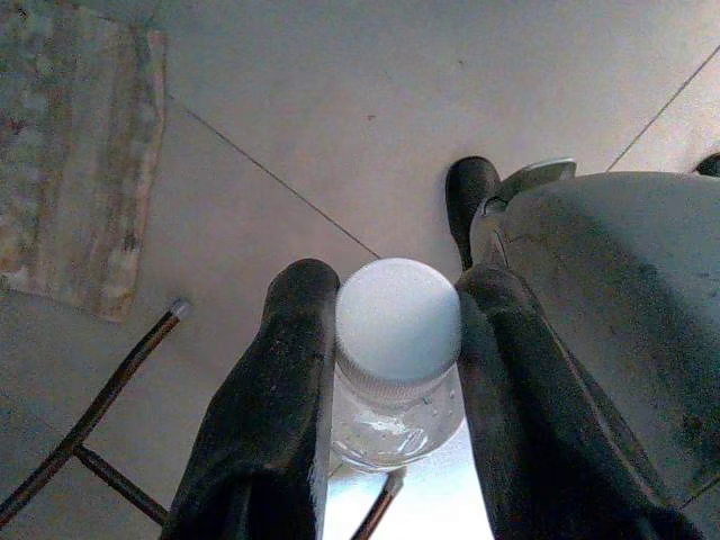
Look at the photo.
Looking at this photo, what's the depth of pixel x=350, y=329 in cm? No need to be exact. Digits only.

9

Which is at a greater distance from the camera, pixel x=644, y=109 or pixel x=74, y=129?

pixel x=74, y=129

Find the distance between pixel x=350, y=329 and pixel x=307, y=18. In cm, please. No need to be exact. Digits only.

60

Give the depth of pixel x=437, y=248 relative to the camera. In cm, please. No need to be exact. Digits only.

63

Estimate depth: pixel x=48, y=477. In cm, please. No need to be exact. Digits only.

58

What distance is there between pixel x=74, y=129 and pixel x=437, y=248 in cm? No need to be exact. Digits only.

54

